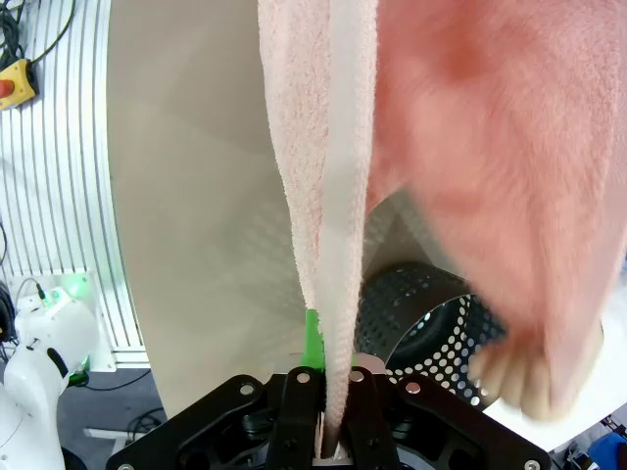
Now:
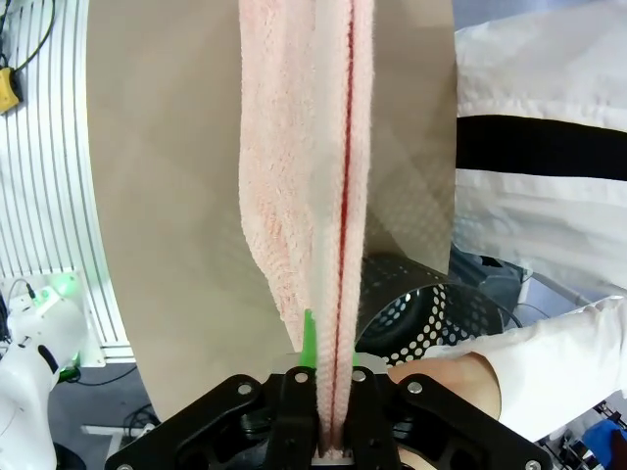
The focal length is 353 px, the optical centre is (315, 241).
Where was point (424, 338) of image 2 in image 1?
[449, 349]
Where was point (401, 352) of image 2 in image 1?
[425, 362]
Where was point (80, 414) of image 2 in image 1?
[84, 417]
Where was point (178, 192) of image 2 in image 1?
[204, 193]
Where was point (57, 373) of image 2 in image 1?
[66, 377]
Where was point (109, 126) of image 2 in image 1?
[132, 122]
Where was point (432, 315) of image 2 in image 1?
[457, 326]
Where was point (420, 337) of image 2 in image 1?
[445, 347]
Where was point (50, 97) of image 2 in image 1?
[68, 91]
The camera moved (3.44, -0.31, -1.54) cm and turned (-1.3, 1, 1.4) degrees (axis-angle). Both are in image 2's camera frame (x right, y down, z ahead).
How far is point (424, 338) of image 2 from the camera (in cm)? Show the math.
Same point in image 1: (449, 349)
Lens distortion: too large to triangulate
Estimated depth ≈ 61.2 cm
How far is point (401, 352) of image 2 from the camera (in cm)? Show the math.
Same point in image 1: (425, 362)
Lens distortion: too large to triangulate
Estimated depth ≈ 62.3 cm
